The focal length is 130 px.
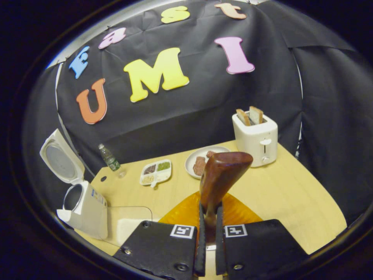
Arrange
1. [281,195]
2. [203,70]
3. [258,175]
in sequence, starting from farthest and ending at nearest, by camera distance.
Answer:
[203,70]
[258,175]
[281,195]

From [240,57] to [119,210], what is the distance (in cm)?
105.4

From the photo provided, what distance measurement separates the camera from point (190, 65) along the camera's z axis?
0.588 m

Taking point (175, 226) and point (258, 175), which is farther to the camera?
point (258, 175)

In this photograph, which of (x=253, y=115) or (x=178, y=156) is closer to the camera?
(x=253, y=115)

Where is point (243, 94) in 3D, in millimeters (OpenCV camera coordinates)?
(311, -297, 606)

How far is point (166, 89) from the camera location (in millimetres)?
646

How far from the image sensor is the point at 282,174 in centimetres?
29.9

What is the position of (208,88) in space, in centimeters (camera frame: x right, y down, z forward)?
(11.3, -31.8, 61.8)

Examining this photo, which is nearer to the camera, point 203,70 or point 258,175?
point 258,175

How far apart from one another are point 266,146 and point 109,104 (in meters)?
0.888

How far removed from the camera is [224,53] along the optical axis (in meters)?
0.531

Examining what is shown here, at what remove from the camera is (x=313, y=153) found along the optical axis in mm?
518

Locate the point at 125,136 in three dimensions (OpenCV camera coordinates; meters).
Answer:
(-0.402, -0.023, 0.751)

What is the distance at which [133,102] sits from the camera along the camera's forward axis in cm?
67.9

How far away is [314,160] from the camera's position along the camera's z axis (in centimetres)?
50.3

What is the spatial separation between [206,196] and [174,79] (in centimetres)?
69.3

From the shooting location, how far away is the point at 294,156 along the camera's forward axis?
0.716 metres

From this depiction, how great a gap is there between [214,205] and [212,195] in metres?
0.019

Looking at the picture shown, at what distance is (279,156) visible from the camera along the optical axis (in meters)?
0.374

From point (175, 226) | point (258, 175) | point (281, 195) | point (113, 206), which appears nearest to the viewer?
point (175, 226)

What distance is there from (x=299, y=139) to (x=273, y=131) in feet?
2.245
